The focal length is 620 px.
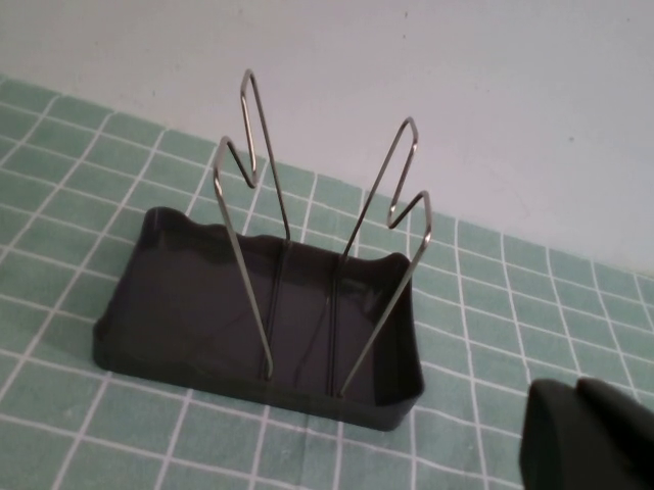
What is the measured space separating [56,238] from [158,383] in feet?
0.468

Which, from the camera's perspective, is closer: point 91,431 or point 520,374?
point 91,431

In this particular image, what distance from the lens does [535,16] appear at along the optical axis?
19.87 inches

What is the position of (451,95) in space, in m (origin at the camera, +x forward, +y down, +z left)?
(0.551, -0.144, -0.111)

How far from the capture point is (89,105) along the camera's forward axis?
57.3 centimetres

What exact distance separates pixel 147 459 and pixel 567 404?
11.31 inches

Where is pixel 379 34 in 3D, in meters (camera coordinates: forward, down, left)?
(0.521, -0.188, -0.045)

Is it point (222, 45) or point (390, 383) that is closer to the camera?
point (390, 383)

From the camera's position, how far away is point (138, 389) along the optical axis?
371 mm

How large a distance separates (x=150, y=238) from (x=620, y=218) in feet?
1.484

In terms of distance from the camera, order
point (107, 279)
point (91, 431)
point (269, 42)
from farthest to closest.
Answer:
point (269, 42) > point (107, 279) > point (91, 431)

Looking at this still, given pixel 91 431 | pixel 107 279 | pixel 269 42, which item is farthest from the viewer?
pixel 269 42

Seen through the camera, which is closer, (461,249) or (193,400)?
(193,400)

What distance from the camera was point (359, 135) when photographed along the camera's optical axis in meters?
0.582

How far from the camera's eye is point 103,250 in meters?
0.447

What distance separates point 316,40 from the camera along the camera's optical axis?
0.527 meters

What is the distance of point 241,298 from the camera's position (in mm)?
453

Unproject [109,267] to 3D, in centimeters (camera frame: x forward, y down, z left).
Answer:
(43.6, 0.7, 15.1)

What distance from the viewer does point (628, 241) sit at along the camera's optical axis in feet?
2.088

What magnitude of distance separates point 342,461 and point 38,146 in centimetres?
35.3

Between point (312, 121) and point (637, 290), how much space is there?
0.368m

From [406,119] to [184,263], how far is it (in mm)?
244

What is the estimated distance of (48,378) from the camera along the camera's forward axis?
0.359m
